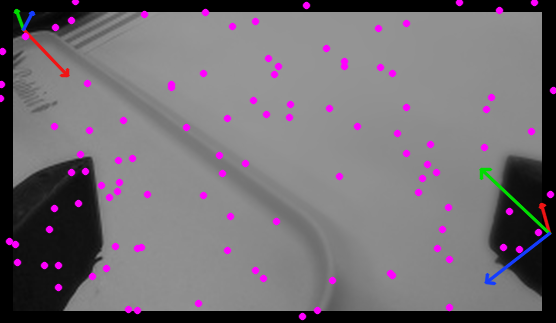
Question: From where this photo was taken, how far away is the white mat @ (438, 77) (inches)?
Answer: Approximately 9.6 inches

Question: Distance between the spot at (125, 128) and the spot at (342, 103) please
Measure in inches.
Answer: Approximately 5.3 inches

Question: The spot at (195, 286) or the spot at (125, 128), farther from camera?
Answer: The spot at (125, 128)

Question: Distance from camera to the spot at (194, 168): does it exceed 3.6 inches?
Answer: Yes

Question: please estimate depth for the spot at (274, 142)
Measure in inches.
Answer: Approximately 8.8 inches

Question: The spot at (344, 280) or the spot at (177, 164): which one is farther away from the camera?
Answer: The spot at (177, 164)

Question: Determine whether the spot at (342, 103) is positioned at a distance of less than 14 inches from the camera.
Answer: Yes

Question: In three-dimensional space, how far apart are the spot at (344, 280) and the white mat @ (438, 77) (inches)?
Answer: Approximately 5.6 inches

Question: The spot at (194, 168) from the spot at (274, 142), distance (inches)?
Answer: Approximately 1.8 inches

